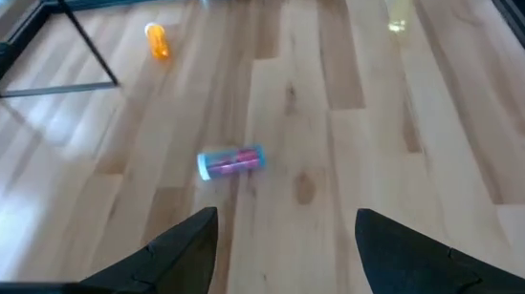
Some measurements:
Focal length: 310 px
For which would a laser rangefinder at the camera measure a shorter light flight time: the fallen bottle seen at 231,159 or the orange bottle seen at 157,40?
the fallen bottle
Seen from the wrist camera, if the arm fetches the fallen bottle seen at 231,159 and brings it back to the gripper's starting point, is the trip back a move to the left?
no
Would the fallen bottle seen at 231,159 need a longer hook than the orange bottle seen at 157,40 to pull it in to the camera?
no
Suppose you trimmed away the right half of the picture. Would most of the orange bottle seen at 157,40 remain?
yes
